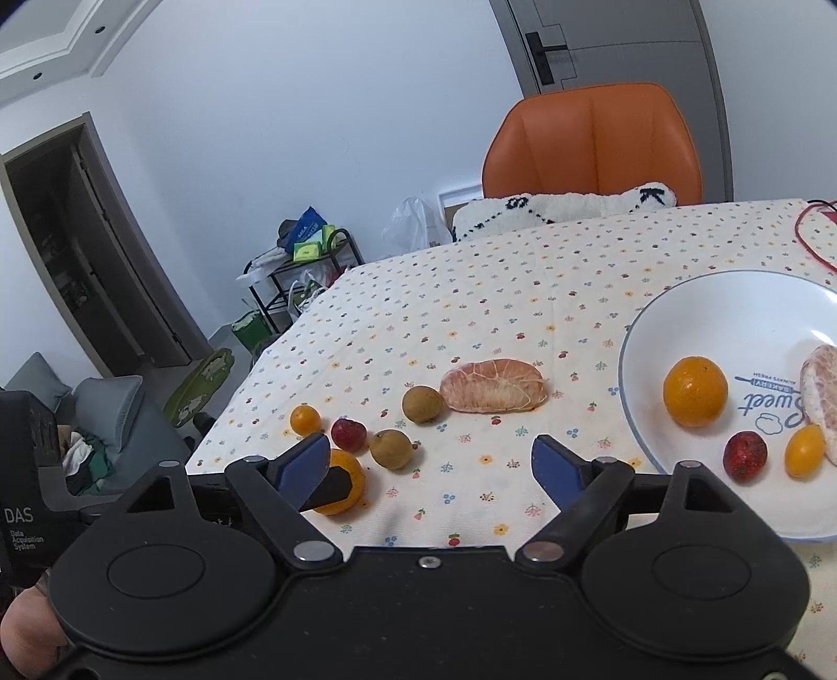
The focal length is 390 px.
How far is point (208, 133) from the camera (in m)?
1.670
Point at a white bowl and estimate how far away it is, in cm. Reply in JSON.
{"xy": [757, 324], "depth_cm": 20.2}
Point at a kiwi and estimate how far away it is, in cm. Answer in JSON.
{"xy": [422, 402], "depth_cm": 26.3}
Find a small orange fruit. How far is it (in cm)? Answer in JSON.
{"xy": [696, 388], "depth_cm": 16.7}
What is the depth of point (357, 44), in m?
1.299
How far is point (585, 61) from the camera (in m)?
1.152
